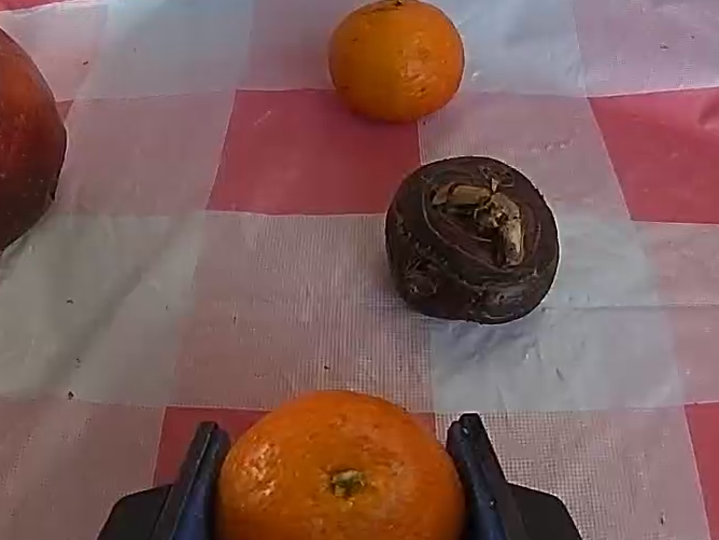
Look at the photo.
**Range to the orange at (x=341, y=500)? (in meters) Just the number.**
0.091

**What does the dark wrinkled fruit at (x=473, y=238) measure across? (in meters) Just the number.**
0.038

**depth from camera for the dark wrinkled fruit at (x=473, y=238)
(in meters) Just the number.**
0.138

